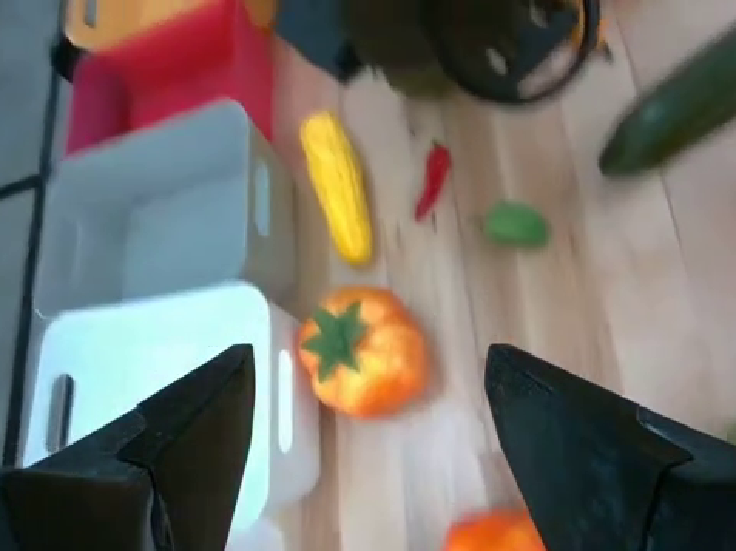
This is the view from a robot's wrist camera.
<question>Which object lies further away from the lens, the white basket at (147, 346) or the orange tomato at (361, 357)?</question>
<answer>The white basket, by depth.</answer>
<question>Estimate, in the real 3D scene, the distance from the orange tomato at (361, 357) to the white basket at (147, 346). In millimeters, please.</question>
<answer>Just about 219 millimeters.</answer>
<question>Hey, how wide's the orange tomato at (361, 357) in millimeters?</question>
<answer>About 70 millimeters.</answer>
